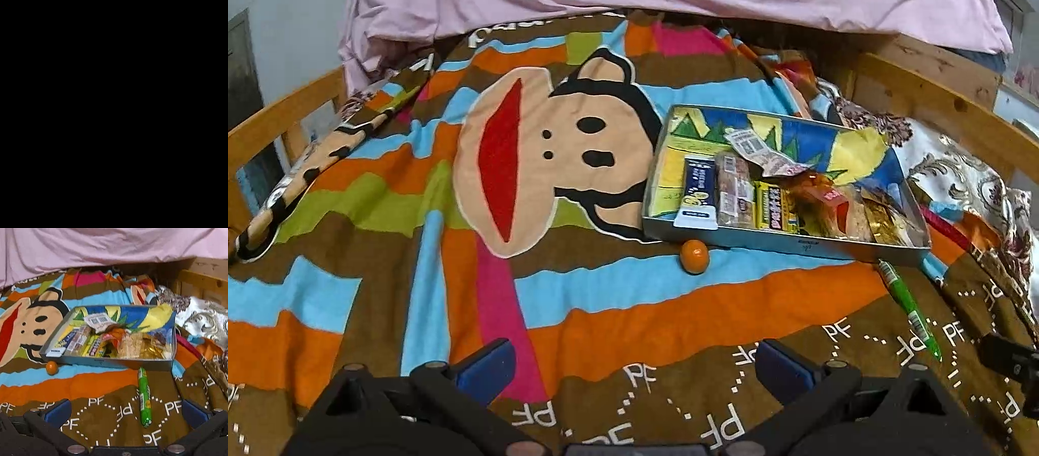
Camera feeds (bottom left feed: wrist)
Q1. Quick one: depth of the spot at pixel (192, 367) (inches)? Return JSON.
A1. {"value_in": 12.2}

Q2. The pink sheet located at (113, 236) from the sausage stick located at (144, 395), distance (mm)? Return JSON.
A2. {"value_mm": 668}

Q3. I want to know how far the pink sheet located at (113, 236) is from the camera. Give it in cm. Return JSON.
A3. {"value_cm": 64.5}

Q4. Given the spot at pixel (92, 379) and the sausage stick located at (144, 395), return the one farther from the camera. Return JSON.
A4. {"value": "spot at pixel (92, 379)"}

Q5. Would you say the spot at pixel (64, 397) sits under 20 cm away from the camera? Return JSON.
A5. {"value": false}

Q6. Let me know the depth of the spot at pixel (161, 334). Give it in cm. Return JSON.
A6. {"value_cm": 43.4}

